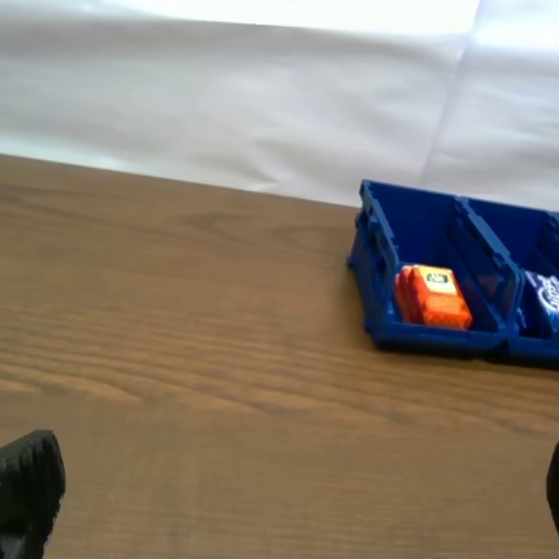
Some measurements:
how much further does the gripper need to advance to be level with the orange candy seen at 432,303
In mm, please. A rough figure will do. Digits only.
274

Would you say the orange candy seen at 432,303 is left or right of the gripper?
right

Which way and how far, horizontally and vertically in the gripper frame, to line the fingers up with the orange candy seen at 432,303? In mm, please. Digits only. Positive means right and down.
88, 115

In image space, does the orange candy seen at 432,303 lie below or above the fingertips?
above

